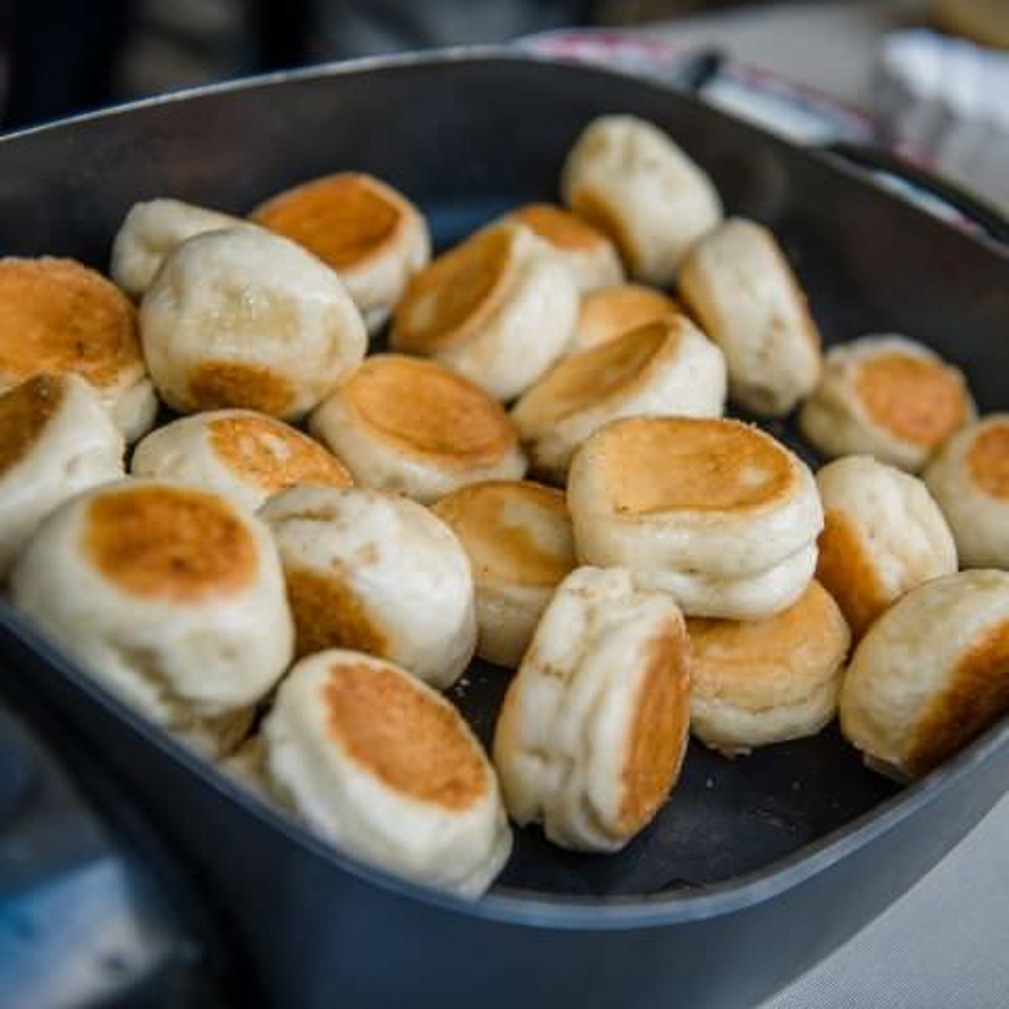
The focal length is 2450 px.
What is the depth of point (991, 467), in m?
0.63
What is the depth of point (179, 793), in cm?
45.0
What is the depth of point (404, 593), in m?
0.52
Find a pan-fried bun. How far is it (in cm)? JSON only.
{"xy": [595, 713], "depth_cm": 49.8}
